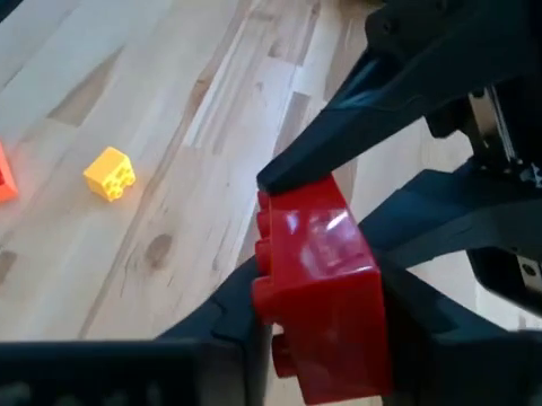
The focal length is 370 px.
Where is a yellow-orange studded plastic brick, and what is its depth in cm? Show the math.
Position in the image: (108, 174)
Edge pixels: (95, 191), (127, 157)
Apparent span = √((127 − 95)² + (191 − 157)²) = 47 px
Real span ≈ 3.9 cm
Distance from the camera = focal length × real span ÷ apparent span = 370 × 3.9 ÷ 47 = 30.7 cm
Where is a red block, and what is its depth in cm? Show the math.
Position in the image: (316, 289)
Edge pixels: (253, 300), (380, 282)
Apparent span = √((380 − 253)² + (300 − 282)²) = 128 px
Real span ≈ 2.5 cm
Distance from the camera = focal length × real span ÷ apparent span = 370 × 2.5 ÷ 128 = 7.2 cm
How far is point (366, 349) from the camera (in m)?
0.075
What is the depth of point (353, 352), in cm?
7.5
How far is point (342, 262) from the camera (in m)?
0.074
